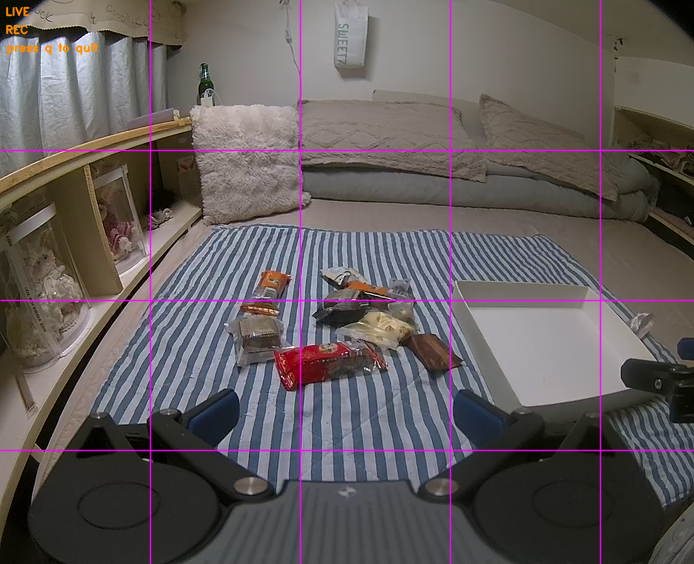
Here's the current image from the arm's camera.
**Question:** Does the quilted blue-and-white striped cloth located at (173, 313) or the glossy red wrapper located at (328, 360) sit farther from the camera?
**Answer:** The quilted blue-and-white striped cloth is deeper.

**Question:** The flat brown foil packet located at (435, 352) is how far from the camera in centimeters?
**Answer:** 43.7 centimeters.

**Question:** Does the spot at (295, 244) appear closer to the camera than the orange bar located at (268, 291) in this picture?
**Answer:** no

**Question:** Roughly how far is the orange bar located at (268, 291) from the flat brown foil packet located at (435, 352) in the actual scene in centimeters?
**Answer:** roughly 28.4 centimeters

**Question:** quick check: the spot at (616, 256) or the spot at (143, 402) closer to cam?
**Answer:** That's the spot at (143, 402).

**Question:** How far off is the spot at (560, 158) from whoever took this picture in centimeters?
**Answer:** The camera is 103.8 centimeters from the spot at (560, 158).

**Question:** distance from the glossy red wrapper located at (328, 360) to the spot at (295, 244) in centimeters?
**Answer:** Close to 41.9 centimeters.

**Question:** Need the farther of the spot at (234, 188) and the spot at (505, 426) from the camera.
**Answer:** The more distant is the spot at (234, 188).

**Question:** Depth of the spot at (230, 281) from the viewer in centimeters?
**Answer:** That's 57.6 centimeters.

